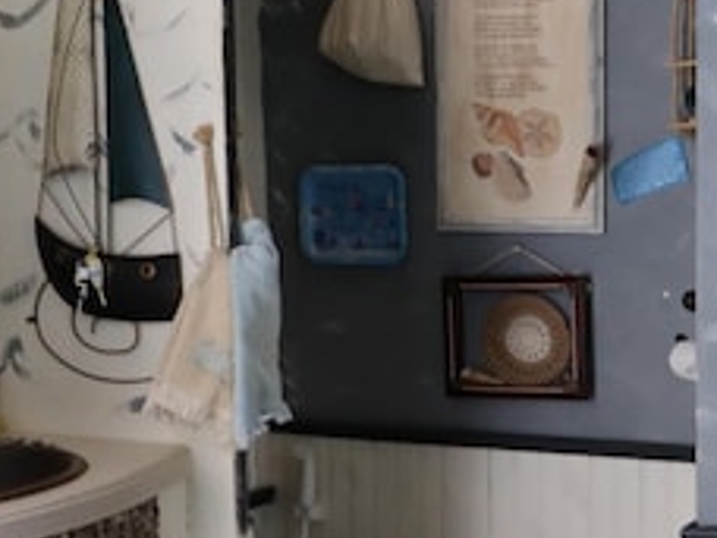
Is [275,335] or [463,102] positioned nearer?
[275,335]

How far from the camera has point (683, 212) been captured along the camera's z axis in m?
3.23

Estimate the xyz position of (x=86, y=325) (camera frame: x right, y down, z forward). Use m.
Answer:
(-0.41, 0.09, 2.75)

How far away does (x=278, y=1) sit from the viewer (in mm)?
3552

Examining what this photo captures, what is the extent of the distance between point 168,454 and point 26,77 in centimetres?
63

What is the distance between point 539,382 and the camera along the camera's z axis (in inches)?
133

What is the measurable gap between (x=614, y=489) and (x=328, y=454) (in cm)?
61

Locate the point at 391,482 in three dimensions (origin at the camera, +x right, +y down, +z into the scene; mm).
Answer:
(66, 422, 3551)

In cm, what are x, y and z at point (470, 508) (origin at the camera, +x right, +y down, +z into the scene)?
(22, 46, 347)

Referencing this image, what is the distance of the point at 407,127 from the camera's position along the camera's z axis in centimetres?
347

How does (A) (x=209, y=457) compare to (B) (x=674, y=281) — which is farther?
(B) (x=674, y=281)

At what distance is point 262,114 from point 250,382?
107cm

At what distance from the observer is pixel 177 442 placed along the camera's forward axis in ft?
8.77

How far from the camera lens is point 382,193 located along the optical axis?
3.49 meters

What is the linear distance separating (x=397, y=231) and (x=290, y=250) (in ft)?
0.83

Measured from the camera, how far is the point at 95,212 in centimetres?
274

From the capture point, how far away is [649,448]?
329cm

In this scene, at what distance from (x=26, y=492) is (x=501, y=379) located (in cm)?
133

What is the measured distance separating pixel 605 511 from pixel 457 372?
0.40 m

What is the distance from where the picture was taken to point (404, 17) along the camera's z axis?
337 centimetres
